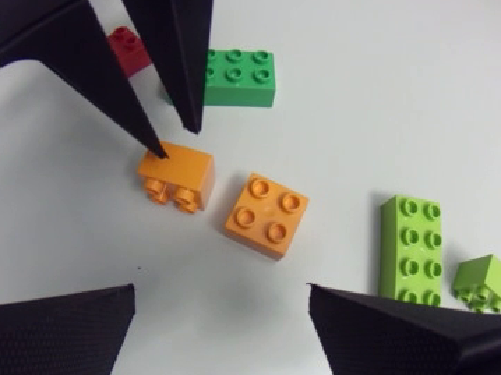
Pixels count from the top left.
2 centimetres of clearance, enough for the flat orange two-by-two brick at pixel column 267, row 215? Yes or no?
=> No
What is the depth value of the red brick at pixel column 127, row 49?
=> 18.2 centimetres
For this image, determine the depth of the long lime brick at pixel column 410, row 248.
=> 14.4 centimetres
distance camera the green brick at pixel column 239, row 78
=> 17.0 centimetres
